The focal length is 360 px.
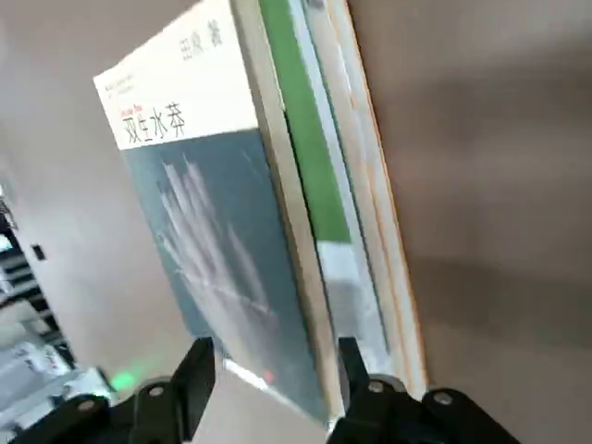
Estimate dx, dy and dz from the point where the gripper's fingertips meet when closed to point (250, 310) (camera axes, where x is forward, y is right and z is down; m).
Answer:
(0.053, -0.019, -0.004)

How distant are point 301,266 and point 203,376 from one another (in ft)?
0.20

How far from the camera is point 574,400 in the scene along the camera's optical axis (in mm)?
153

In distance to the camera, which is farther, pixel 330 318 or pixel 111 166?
pixel 111 166

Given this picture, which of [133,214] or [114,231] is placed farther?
[114,231]

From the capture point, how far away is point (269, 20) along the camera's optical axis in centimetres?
14.1

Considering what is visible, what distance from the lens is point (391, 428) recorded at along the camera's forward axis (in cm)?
9.1

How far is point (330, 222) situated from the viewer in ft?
0.52

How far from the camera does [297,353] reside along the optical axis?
18.8cm

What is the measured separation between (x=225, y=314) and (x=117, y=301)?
535 millimetres

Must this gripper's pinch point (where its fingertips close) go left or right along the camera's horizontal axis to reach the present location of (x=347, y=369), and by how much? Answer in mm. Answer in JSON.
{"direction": "right", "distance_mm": 25}

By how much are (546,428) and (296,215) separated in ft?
0.50

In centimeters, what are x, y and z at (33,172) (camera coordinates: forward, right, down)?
(80.9, -60.0, -11.6)

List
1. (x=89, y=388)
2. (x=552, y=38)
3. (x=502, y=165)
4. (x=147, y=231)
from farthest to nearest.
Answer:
1. (x=89, y=388)
2. (x=147, y=231)
3. (x=502, y=165)
4. (x=552, y=38)

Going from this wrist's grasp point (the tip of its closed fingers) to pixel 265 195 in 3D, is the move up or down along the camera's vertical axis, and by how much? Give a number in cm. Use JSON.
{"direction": "up", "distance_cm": 6.7}

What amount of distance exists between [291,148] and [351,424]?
105 mm

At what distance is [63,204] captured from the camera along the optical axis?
716 millimetres

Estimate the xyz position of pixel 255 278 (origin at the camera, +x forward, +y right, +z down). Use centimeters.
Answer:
(19.0, -2.2, 2.9)

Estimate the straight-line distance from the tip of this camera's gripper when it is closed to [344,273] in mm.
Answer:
45

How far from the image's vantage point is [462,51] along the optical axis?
0.450ft

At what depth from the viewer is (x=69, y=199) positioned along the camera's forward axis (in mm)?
663

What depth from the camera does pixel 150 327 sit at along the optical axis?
0.59m

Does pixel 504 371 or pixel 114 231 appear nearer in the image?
pixel 504 371

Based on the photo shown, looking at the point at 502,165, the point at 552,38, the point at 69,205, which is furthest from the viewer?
the point at 69,205

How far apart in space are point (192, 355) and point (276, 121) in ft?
0.32

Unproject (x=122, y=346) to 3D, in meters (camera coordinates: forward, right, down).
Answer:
(0.796, -0.391, 0.275)

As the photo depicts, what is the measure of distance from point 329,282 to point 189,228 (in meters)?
0.10
